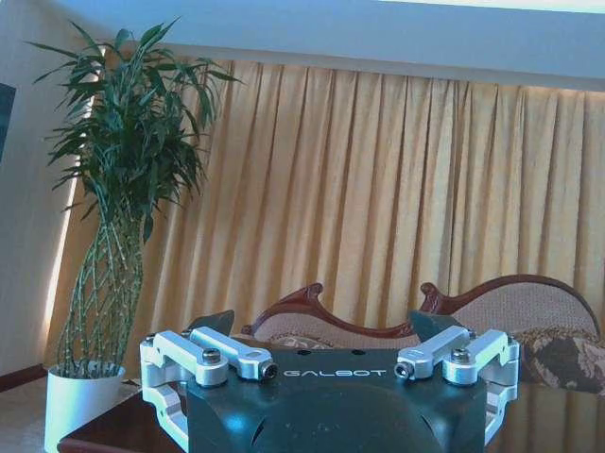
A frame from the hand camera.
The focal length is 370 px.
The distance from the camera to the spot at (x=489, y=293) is 70.8 in.
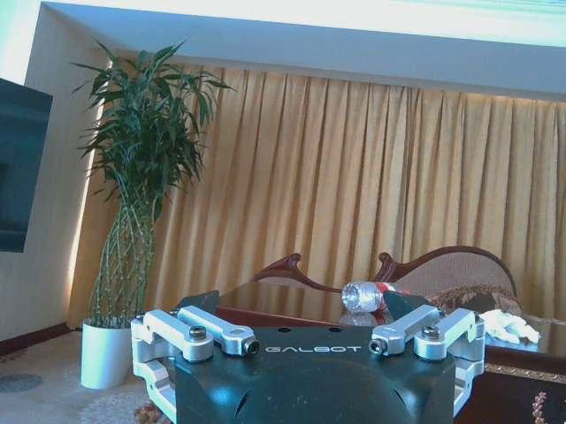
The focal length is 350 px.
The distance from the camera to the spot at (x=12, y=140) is 74.9 in.
